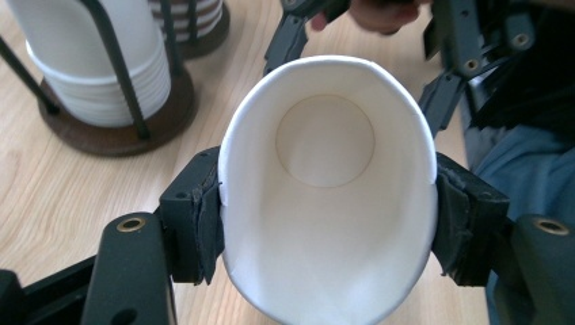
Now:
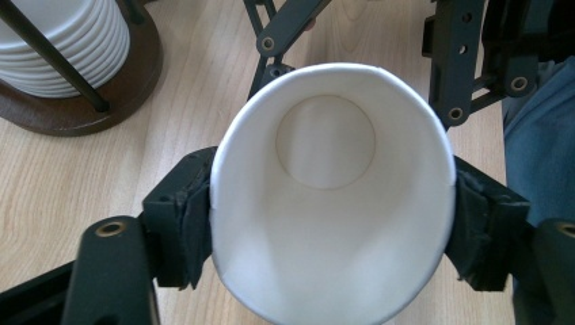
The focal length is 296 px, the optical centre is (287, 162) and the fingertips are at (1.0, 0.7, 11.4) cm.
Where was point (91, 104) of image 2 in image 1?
[135, 132]
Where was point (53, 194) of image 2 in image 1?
[91, 205]
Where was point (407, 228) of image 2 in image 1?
[397, 225]
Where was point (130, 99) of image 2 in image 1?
[166, 132]
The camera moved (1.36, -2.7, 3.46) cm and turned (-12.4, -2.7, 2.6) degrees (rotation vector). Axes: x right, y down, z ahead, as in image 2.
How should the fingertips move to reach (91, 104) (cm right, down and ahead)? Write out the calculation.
Same point in image 1: (135, 132)
Lens distortion: small
With the camera's turn undone = (135, 132) rotated by (12.4, 2.7, -2.6) degrees = (143, 73)
Parallax in x = 143 - 91 = 52 px
Pixels from centre = 143 - 287 = -144 px
Depth = (focal length * move right - pixels from centre * move ahead) / parallax = (296 * 1.36 - (-144) * 3.46) / 52 = (402.56 - (-498.24)) / 52 = 900.8 / 52 = 17.3 cm
Right of the camera = (x - centre x) * depth / focal length = (91 - 287) * 17.3 / 296 = -11.5 cm
Down from the camera = (y - centre y) * depth / focal length = (104 - 162) * 17.3 / 296 = -3.4 cm
Offset = (right, down, depth) - fingertips = (-11.5, -3.4, 17.3) - (1.0, 0.7, 11.4) = (-12.5, -4.1, 5.9) cm
Would the fingertips close on that exact spot? no
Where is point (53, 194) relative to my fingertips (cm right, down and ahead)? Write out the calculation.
Same point in image 1: (91, 205)
Lens distortion: small
With the camera's turn undone = (91, 205) rotated by (12.4, 2.7, -2.6) degrees = (113, 148)
Parallax in x = 113 - 53 = 60 px
Pixels from centre = 113 - 287 = -174 px
Depth = (focal length * move right - pixels from centre * move ahead) / parallax = (296 * 1.36 - (-174) * 3.46) / 60 = (402.56 - (-602.04)) / 60 = 1004.6 / 60 = 16.7 cm
Right of the camera ~ -13.4 cm
Down from the camera ~ 1.8 cm
Offset = (right, down, depth) - fingertips = (-13.4, 1.8, 16.7) - (1.0, 0.7, 11.4) = (-14.4, 1.1, 5.3) cm
Would the fingertips close on that exact spot? no
